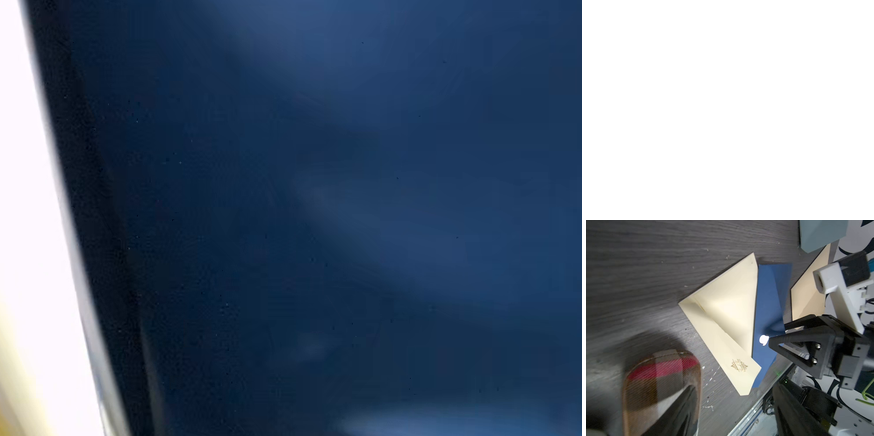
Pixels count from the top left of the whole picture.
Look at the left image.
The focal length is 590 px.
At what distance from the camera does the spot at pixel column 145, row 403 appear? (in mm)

Somewhere near 106 mm.

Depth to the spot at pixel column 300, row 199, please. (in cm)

The spot at pixel column 300, row 199 sits about 8.4 cm away.

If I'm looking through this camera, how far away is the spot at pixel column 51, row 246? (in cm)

Its depth is about 10.4 cm.

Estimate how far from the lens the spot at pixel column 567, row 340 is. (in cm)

8.2 cm, roughly.

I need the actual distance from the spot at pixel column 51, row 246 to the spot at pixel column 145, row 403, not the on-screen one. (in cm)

Best guess: 3.1 cm.

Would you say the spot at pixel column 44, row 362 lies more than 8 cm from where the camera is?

yes

